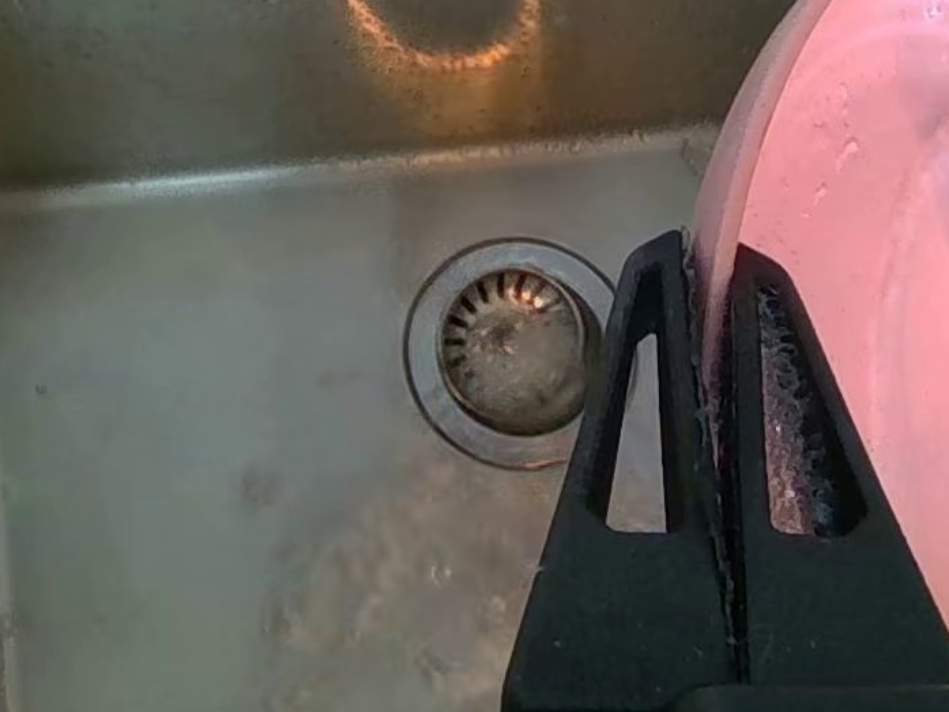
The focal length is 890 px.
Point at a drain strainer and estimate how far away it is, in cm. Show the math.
Position in the image: (512, 305)
Edge pixels: (470, 455), (528, 239)
Size in the image = √((528 - 470)² + (455 - 239)²) = 224 px
Physical size ≈ 10.8 cm
Distance = focal length · physical size / size in the image = 890 · 10.8 / 224 = 42.9 cm
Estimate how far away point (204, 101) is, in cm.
34.1
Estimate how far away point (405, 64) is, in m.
0.351
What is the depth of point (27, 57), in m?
0.292
